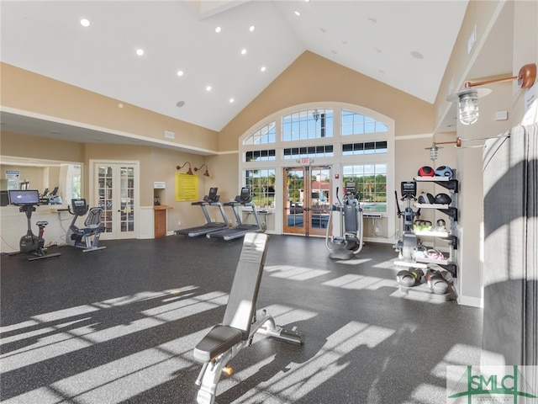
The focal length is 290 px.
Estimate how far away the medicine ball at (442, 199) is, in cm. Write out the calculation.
Edges: (434, 198), (451, 199)
Physical size ~ 25.0 cm
Size in pixels = sqrt((451 - 434)**2 + (199 - 198)**2) = 17 px
Distance = focal length * physical size / size in pixels = 290 * 25.0 / 17 = 426.5 cm
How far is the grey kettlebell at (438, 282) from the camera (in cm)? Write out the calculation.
Edges: (437, 270), (437, 294)
Physical size ~ 31.5 cm
Size in pixels = 294 - 270 = 24 px
Distance = focal length * physical size / size in pixels = 290 * 31.5 / 24 = 380.6 cm
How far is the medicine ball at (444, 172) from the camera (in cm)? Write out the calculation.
Edges: (434, 171), (454, 174)
Physical size ~ 28.0 cm
Size in pixels = sqrt((454 - 434)**2 + (174 - 171)**2) = 20 px
Distance = focal length * physical size / size in pixels = 290 * 28.0 / 20 = 406.0 cm
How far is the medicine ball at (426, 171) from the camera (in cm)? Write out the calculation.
Edges: (417, 171), (434, 171)
Physical size ~ 24.3 cm
Size in pixels = 434 - 417 = 17 px
Distance = focal length * physical size / size in pixels = 290 * 24.3 / 17 = 414.5 cm
